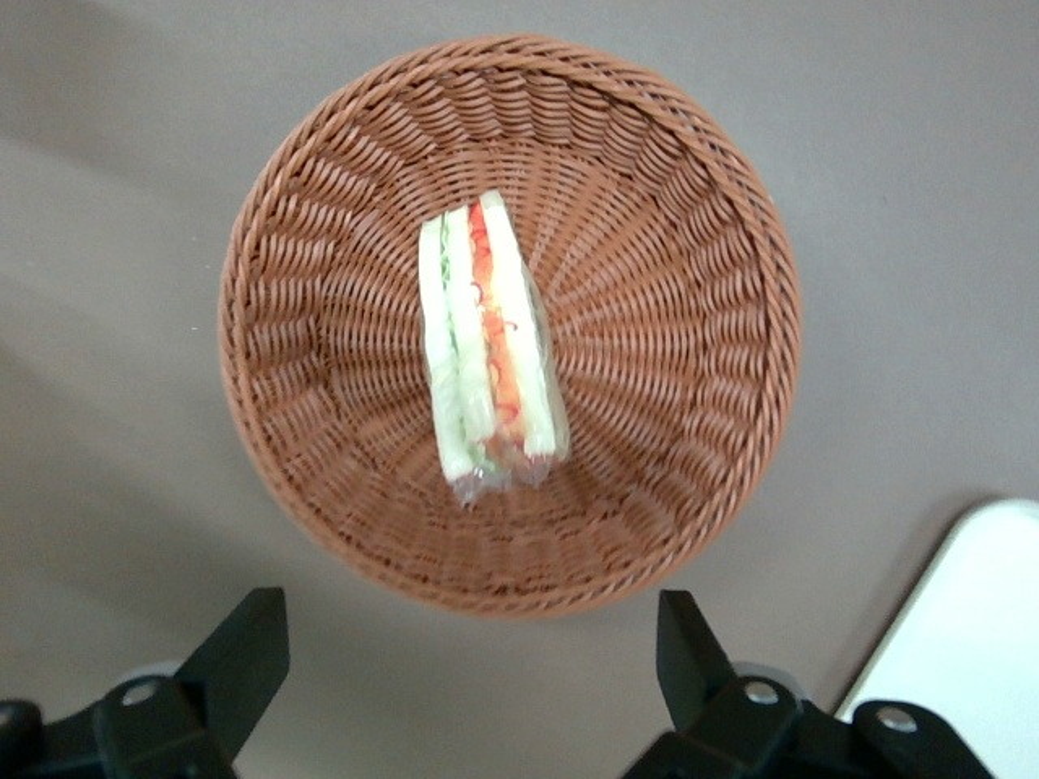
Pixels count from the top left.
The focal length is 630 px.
(1) Which one is farther, camera-wise: the basket seen at <684, 406> or the sandwich seen at <486, 351>?
Solution: the basket
(2) The basket seen at <684, 406> less wide than 20 cm?
Solution: no
